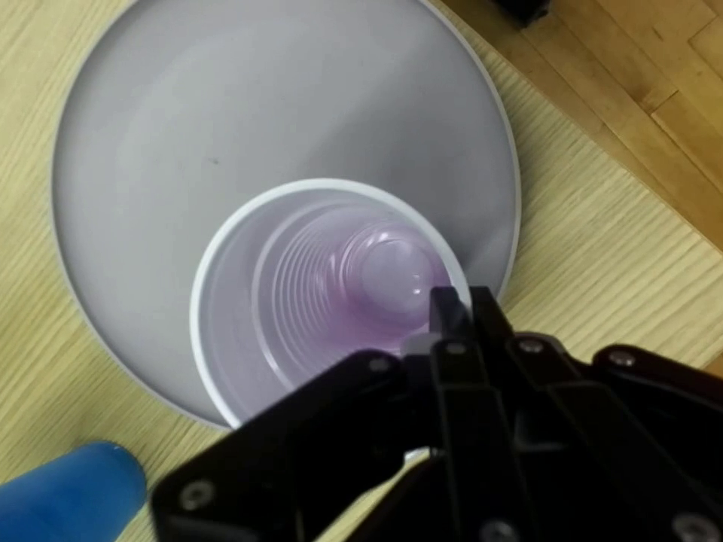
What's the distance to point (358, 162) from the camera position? Its depth is about 30.5 centimetres.
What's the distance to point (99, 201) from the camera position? Its depth is about 32.7 centimetres.
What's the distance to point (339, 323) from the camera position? Its depth is about 23.8 centimetres.
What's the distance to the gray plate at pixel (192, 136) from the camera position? Its depth is about 31.8 centimetres.
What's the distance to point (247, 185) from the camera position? Its depth is about 31.8 centimetres.
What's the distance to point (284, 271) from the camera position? Its depth is about 20.8 centimetres.
